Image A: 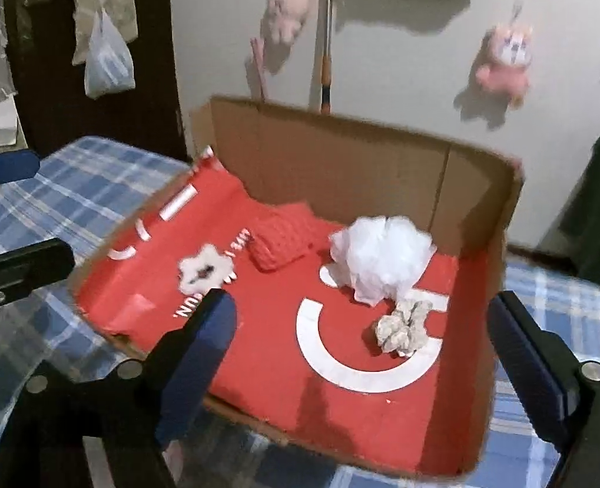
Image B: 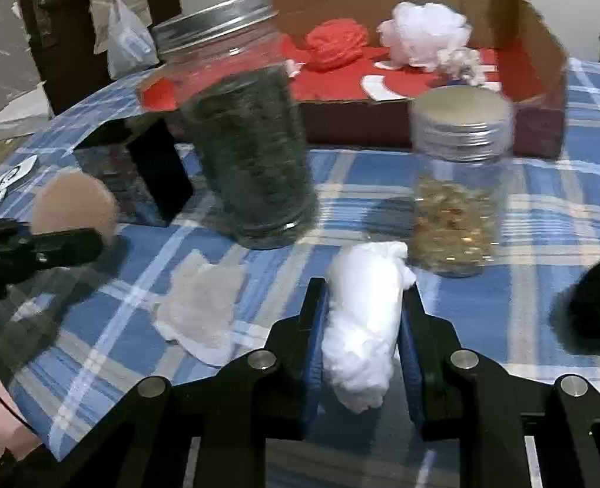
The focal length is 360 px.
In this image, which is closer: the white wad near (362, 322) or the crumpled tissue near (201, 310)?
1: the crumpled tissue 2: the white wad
2: the white wad
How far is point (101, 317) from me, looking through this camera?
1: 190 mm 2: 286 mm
1: 190 mm
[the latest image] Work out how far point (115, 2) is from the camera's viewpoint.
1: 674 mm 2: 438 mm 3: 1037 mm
3: 1037 mm
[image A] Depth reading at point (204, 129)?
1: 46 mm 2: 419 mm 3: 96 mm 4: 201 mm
2: 419 mm
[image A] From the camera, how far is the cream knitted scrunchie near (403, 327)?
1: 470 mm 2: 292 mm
2: 292 mm
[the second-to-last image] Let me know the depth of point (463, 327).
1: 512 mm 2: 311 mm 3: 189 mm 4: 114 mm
2: 311 mm
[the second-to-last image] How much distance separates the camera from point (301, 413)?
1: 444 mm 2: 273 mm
2: 273 mm
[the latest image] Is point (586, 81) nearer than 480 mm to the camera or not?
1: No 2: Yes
2: Yes
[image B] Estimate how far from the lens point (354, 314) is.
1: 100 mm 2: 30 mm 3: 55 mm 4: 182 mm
1: 100 mm
